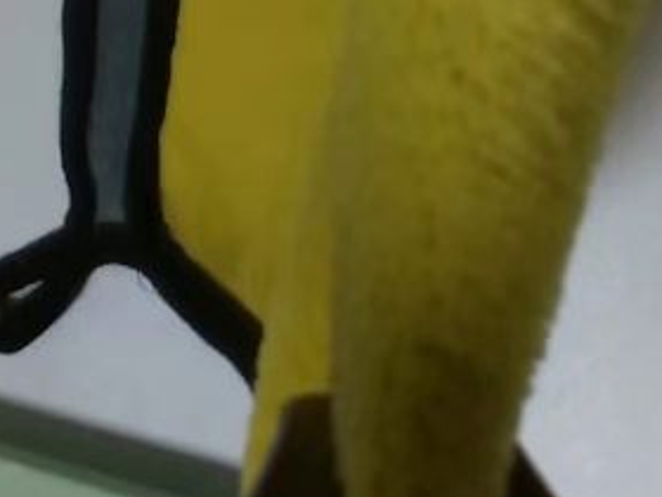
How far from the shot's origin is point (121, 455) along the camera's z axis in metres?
0.338

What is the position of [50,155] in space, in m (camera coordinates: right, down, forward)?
(-0.064, -0.021, 0.326)

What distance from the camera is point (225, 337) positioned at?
31.3 cm

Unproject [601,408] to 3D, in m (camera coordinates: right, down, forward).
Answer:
(0.053, 0.031, 0.285)

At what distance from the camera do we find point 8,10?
322mm

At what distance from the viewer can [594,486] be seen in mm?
289

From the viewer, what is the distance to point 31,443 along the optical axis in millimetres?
348

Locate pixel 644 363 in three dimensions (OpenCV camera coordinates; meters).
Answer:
(0.060, 0.022, 0.279)

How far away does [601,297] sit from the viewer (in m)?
0.280

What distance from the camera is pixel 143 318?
32.6 cm

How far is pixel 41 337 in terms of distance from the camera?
1.113 ft

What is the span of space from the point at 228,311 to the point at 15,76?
0.242 ft

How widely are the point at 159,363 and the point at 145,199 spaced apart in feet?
0.126

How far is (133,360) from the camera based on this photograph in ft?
1.083
